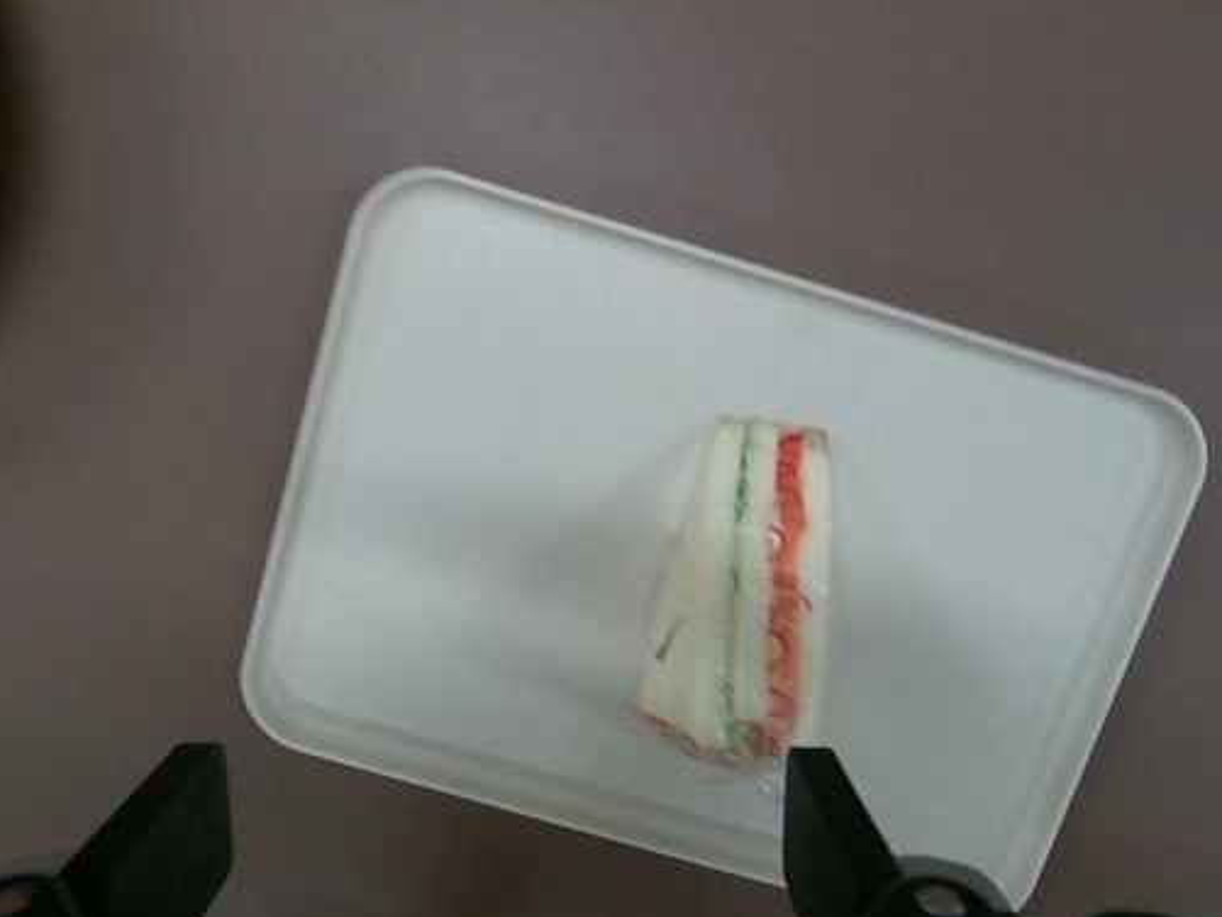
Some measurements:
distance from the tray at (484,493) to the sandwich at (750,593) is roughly 12.5 cm
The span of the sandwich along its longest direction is 14.0 cm.
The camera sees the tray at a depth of 41.7 cm.
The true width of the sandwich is 7.3 cm.
